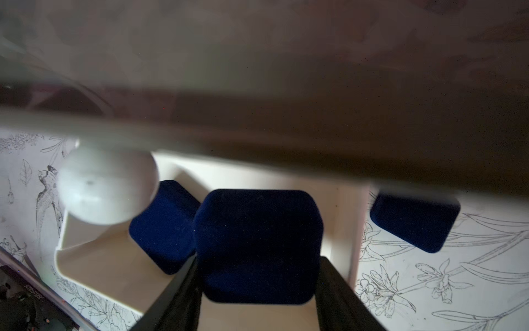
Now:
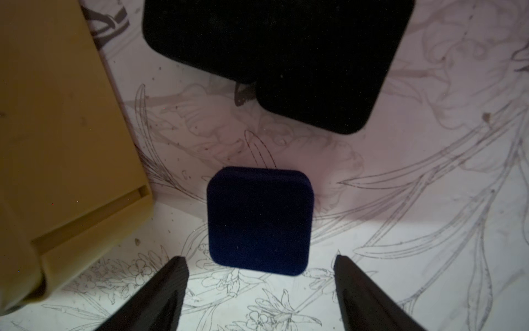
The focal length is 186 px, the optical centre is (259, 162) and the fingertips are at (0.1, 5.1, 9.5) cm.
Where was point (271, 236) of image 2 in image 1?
[425, 221]
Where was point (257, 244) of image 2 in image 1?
[413, 222]
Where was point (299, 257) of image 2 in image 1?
[438, 241]
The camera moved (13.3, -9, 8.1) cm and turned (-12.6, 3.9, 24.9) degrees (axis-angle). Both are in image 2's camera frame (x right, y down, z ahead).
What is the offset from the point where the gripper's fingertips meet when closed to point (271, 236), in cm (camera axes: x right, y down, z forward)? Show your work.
Same point in image 1: (425, 221)
Lens distortion: small
Without the rotation = (425, 221) rotated by (12.6, -3.9, -24.9) degrees = (404, 110)
Shift in x = 404 - 271 = 133 px
Pixels from centre = 404 - 259 = 145 px
Depth = (focal length * move right - pixels from centre * move ahead) / shift = (186 * 13.3 - 145 * 8.1) / 133 = (2473.8 - 1174.5) / 133 = 1299.3 / 133 = 9.8 cm
Right of the camera: about 0.6 cm
Down from the camera: about 3.6 cm
Offset = (right, down, depth) - fingertips = (0.6, 3.6, 9.8) - (0.1, 5.1, 9.5) = (0.5, -1.5, 0.3) cm
Between the fingers? maybe
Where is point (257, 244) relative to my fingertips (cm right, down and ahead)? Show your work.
Same point in image 1: (413, 222)
Lens distortion: small
Without the rotation = (413, 222) rotated by (12.6, -3.9, -24.9) degrees = (394, 116)
Shift in x = 394 - 257 = 137 px
Pixels from centre = 394 - 259 = 135 px
Depth = (focal length * move right - pixels from centre * move ahead) / shift = (186 * 13.3 - 135 * 8.1) / 137 = (2473.8 - 1093.5) / 137 = 1380.3 / 137 = 10.1 cm
Right of the camera: about -0.1 cm
Down from the camera: about 4.2 cm
Offset = (right, down, depth) - fingertips = (-0.1, 4.2, 10.1) - (0.1, 5.1, 9.5) = (-0.2, -0.9, 0.6) cm
Between the fingers? maybe
